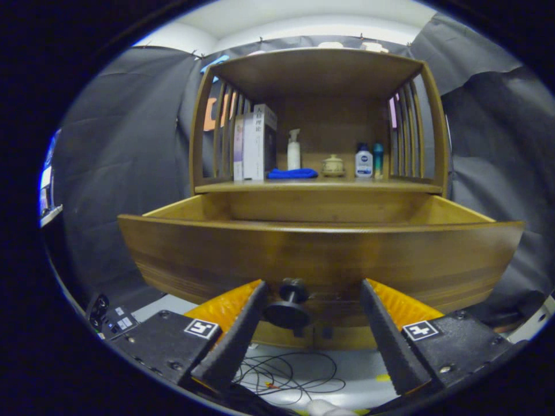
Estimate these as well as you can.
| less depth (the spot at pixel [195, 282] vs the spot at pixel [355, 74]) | the spot at pixel [195, 282] |
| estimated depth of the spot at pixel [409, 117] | 360 mm |
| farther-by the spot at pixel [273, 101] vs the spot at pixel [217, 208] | 199 mm |
